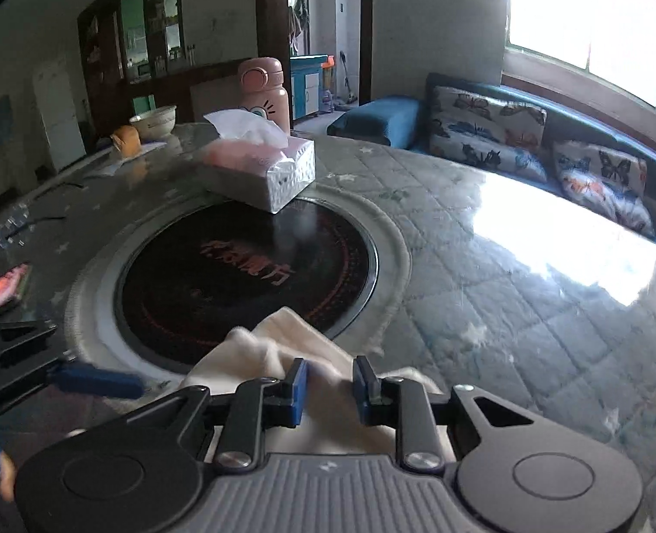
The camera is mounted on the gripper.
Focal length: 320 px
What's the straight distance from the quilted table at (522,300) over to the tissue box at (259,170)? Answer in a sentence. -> The distance of the quilted table at (522,300) from the tissue box at (259,170) is about 27.1 centimeters.
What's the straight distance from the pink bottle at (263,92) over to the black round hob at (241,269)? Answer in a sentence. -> The distance of the pink bottle at (263,92) from the black round hob at (241,269) is about 29.8 centimeters.
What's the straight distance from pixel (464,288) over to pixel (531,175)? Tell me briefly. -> The distance of pixel (464,288) from pixel (531,175) is about 137.2 centimeters.
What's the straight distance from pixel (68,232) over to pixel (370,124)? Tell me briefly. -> The distance of pixel (68,232) from pixel (370,124) is about 106.4 centimeters.
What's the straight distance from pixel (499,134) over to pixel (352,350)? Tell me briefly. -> The distance of pixel (499,134) from pixel (352,350) is about 157.4 centimeters.
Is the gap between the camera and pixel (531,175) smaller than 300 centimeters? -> yes
